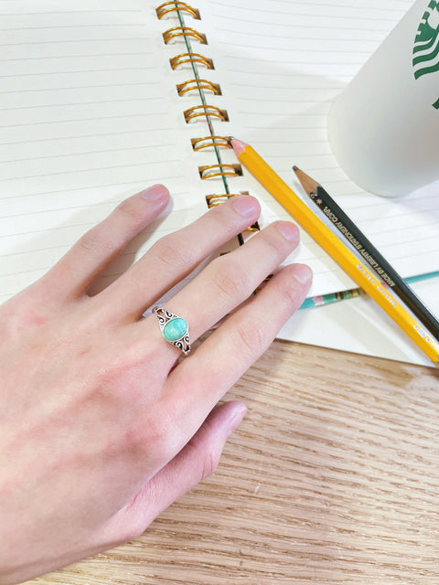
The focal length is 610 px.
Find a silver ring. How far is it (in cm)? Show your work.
Location: (174, 329)
Edges: (156, 306), (189, 351)
Span in the image = sqrt((189 - 156)^2 + (351 - 306)^2) = 56 px
Real span ≈ 1.8 cm
Depth = focal length * real span / span in the image = 610 * 1.8 / 56 = 19.6 cm
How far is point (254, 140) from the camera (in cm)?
23.4
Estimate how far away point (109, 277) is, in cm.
22.1
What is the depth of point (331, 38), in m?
0.256
